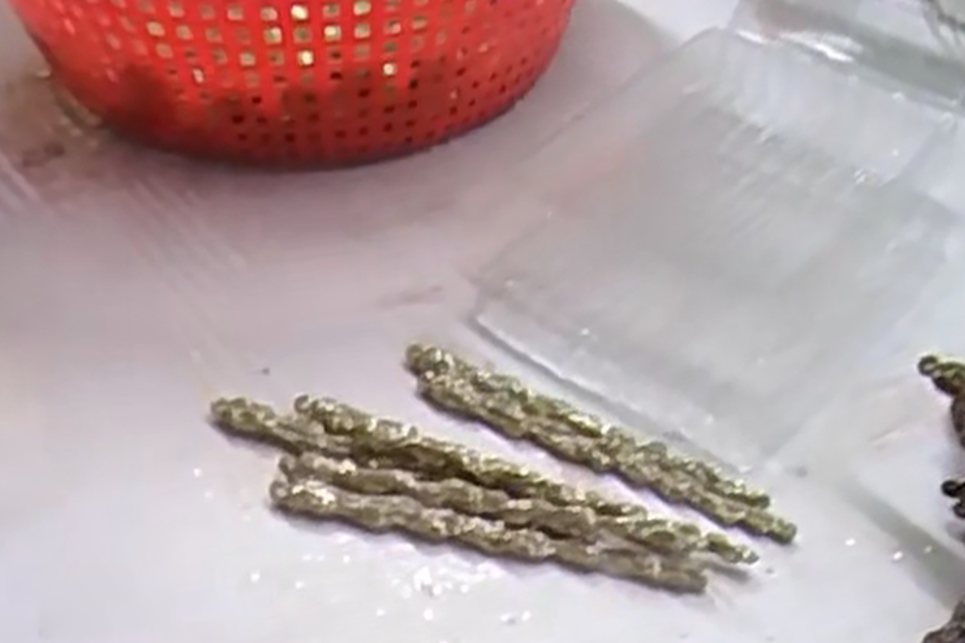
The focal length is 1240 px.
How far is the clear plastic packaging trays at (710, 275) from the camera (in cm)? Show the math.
Opposite edges: (828, 64), (629, 420)
True size ≈ 18.0 cm
Apparent size = sqrt((828 - 629)^2 + (420 - 64)^2) = 408 px
Distance from the camera = focal length * true size / apparent size = 1240 * 18.0 / 408 = 54.7 cm
